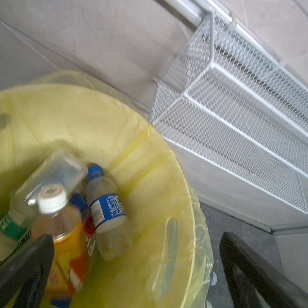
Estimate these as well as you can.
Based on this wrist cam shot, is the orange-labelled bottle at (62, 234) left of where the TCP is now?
yes
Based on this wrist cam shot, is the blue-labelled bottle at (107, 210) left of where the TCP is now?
yes
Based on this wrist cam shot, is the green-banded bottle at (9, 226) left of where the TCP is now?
yes
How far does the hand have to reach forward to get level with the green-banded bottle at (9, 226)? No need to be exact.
roughly 12 cm
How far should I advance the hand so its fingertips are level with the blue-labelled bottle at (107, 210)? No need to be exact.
roughly 16 cm
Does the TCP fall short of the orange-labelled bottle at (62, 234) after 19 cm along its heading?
no
